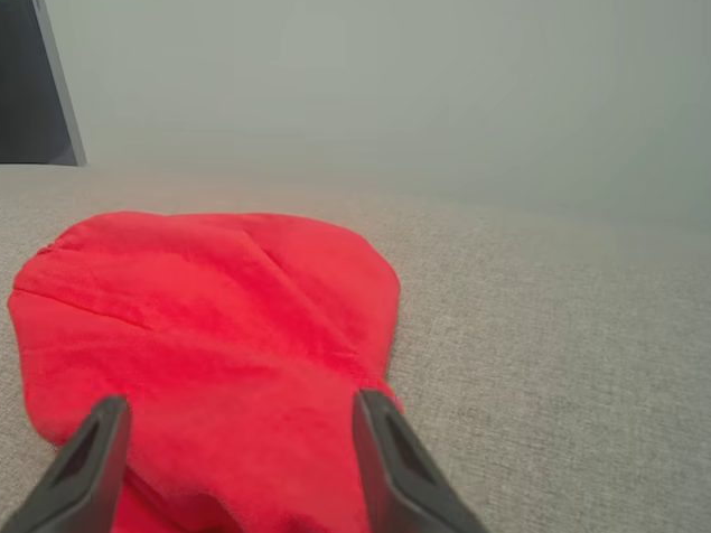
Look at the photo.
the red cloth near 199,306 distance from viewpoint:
19.7 cm
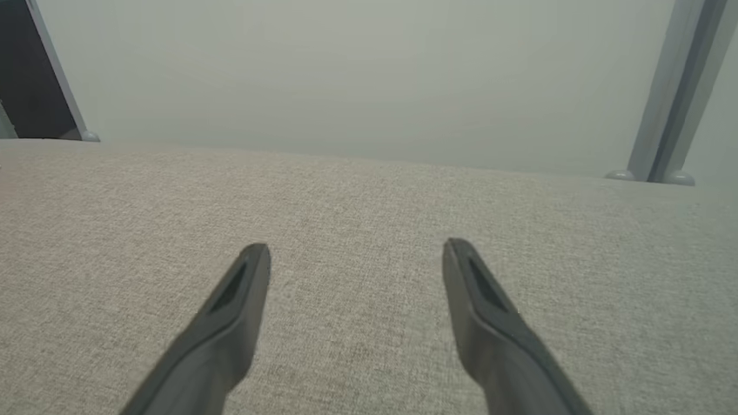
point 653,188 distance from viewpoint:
31.1 cm
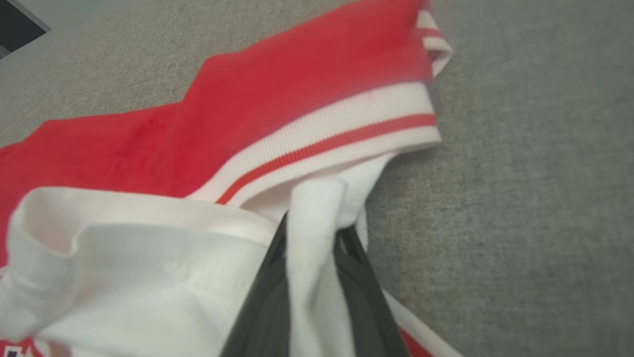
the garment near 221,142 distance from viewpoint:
10.3 cm
